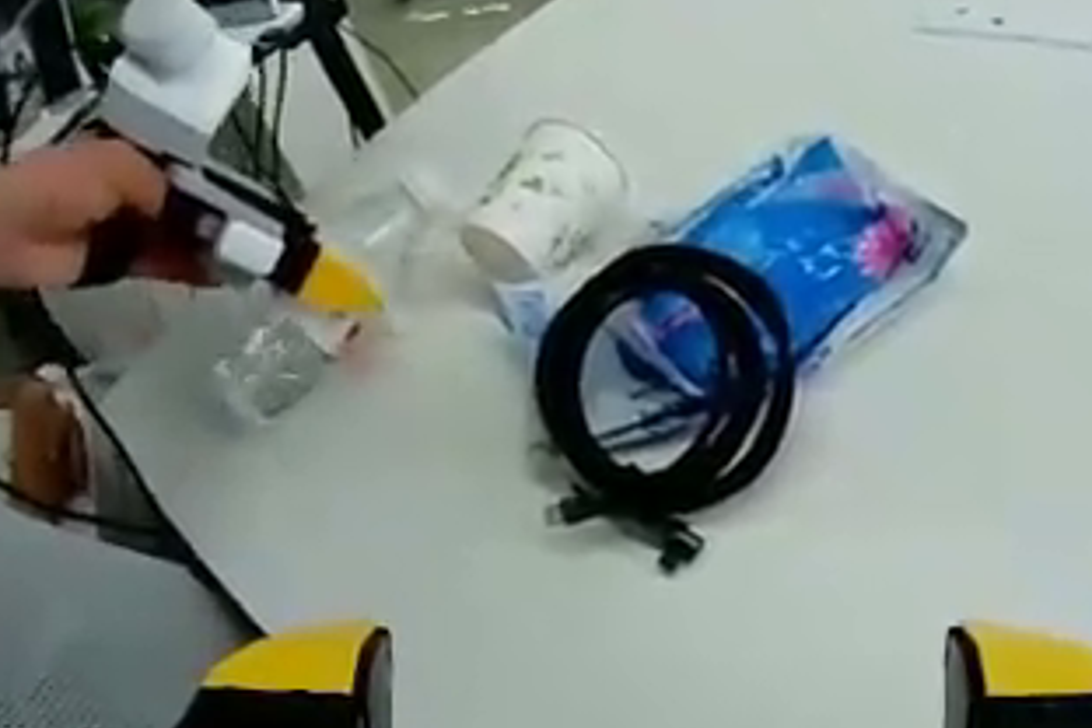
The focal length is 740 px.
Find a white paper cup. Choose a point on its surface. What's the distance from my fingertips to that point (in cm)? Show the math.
Where the fingertips would meet: pixel (708, 606), depth ≈ 12.8 cm
White paper cup: pixel (561, 187), depth ≈ 39.2 cm
Forward = object depth - fingertip depth = 39.2 - 12.8 = 26.4 cm
Right of the fingertips ≈ -5.7 cm
Down from the fingertips ≈ -11.8 cm
Total distance = √(forward² + right² + down²) = √(26.4² + (-5.7)² + (-11.8)²) = 29.5 cm
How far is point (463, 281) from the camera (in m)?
0.443
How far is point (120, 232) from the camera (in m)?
0.305
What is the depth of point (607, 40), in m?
0.673
